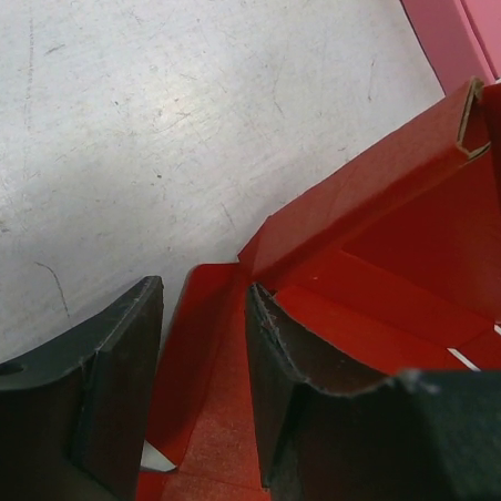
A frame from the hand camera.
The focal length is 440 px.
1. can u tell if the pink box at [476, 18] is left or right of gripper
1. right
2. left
1
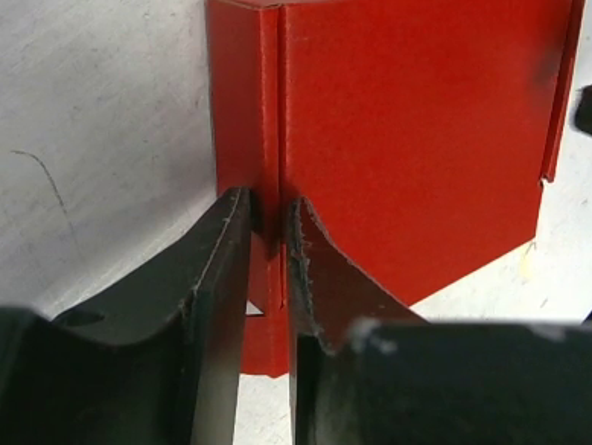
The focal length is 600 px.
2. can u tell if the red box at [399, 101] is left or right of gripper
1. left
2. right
2
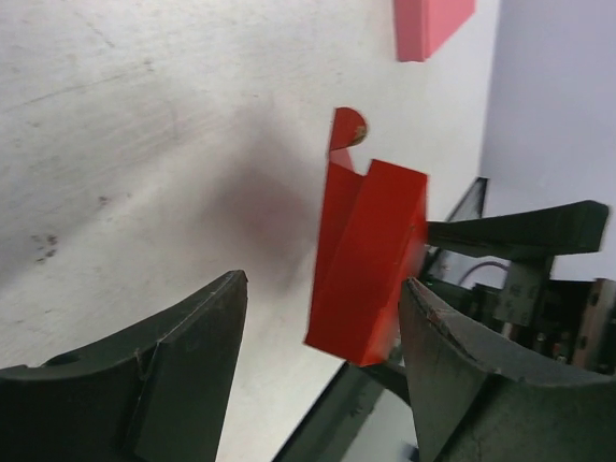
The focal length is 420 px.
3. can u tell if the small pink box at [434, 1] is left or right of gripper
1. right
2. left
1
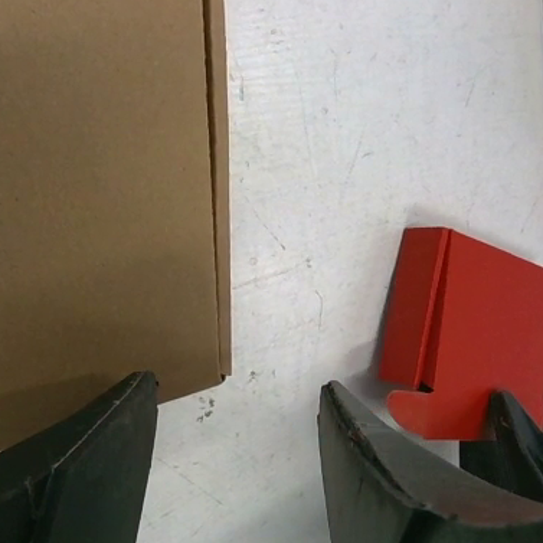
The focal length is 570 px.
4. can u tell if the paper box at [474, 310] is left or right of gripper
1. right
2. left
1
